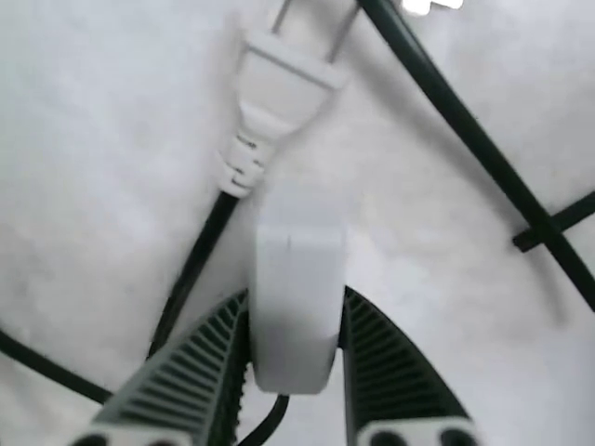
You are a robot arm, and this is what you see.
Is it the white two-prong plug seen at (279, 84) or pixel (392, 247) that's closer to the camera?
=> the white two-prong plug seen at (279, 84)
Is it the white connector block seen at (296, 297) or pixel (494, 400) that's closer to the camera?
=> the white connector block seen at (296, 297)
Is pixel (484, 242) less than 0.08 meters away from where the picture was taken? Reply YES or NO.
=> NO
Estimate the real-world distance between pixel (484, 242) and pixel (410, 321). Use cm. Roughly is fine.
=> 3 centimeters
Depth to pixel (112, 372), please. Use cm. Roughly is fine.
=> 14 centimeters
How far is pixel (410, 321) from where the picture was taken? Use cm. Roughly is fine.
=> 13 centimeters
